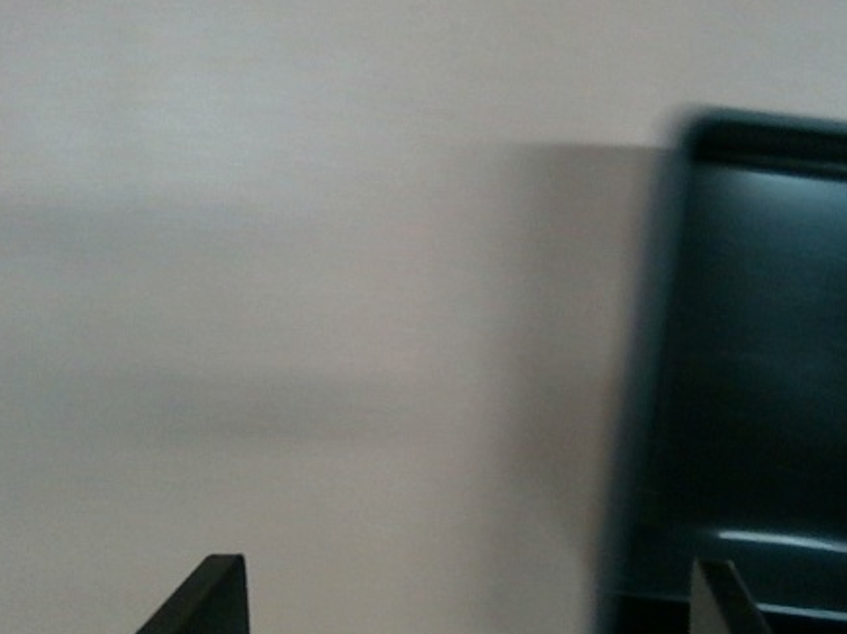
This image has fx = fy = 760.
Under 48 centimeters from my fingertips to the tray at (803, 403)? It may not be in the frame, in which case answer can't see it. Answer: Yes.
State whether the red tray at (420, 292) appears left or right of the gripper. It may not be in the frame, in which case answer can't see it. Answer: can't see it
